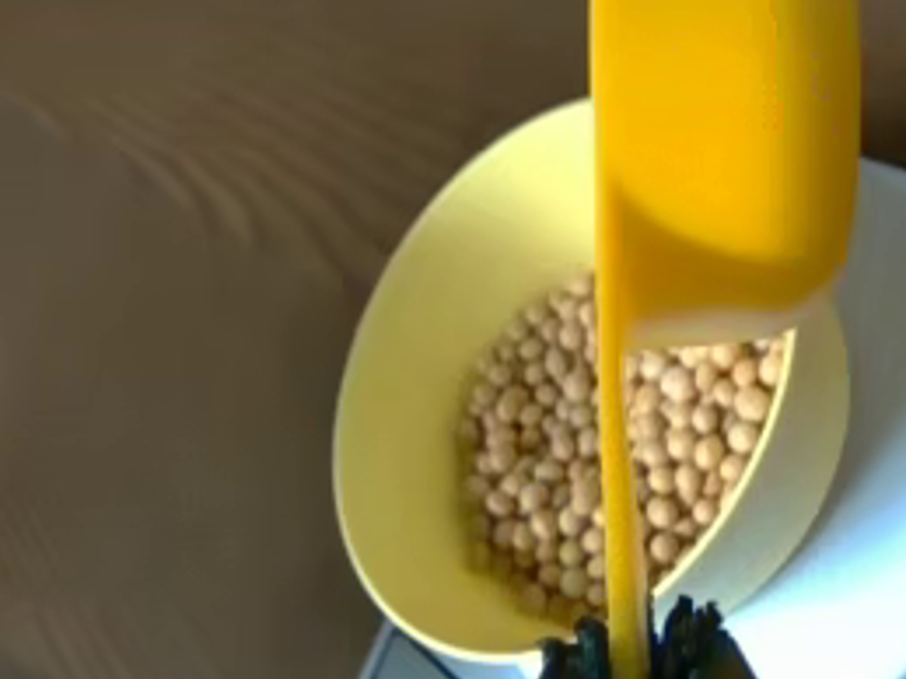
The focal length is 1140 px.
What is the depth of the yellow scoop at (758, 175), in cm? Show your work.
Physical size ≈ 2.8 cm
Opposite edges: (599, 175), (855, 175)
Size in the image = 855 - 599 = 256 px
Depth = focal length * physical size / size in the image = 1140 * 2.8 / 256 = 12.5 cm
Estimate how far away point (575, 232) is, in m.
0.26
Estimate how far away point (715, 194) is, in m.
0.12
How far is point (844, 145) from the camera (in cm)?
12.5
